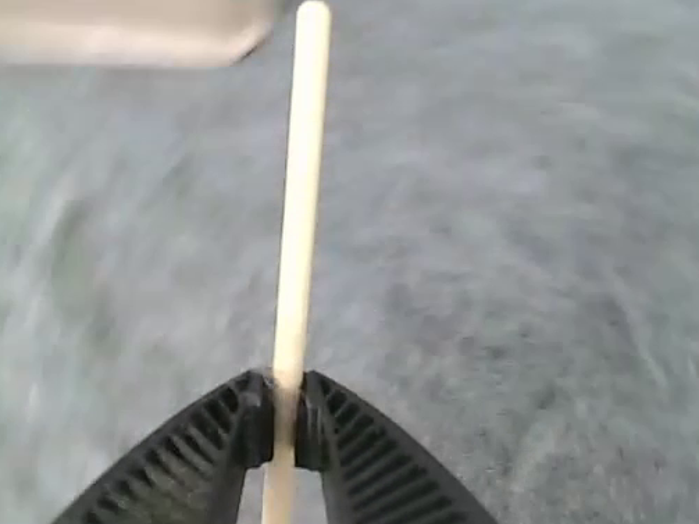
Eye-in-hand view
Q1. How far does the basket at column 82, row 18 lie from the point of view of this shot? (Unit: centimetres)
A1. 21.8 centimetres

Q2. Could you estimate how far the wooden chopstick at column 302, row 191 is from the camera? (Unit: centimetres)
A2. 13.1 centimetres

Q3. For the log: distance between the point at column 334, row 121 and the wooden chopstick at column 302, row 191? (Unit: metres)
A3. 0.104 metres

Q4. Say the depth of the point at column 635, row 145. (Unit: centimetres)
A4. 23.0 centimetres

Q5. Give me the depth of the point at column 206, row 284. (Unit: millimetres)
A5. 207 millimetres

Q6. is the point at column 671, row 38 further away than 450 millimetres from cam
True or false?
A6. false

